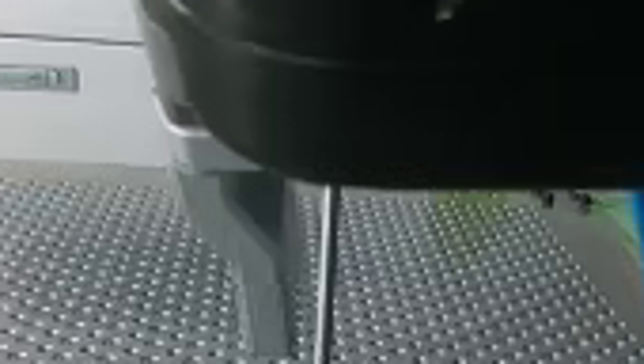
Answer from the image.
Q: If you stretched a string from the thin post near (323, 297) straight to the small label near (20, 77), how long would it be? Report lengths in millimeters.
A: About 912mm
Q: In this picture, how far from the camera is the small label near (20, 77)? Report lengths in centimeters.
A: About 135cm
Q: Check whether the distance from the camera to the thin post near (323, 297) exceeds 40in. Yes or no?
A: No
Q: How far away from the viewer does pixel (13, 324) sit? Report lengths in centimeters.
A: About 58cm
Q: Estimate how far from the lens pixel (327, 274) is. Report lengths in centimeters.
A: About 51cm
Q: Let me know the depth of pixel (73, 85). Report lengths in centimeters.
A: About 135cm
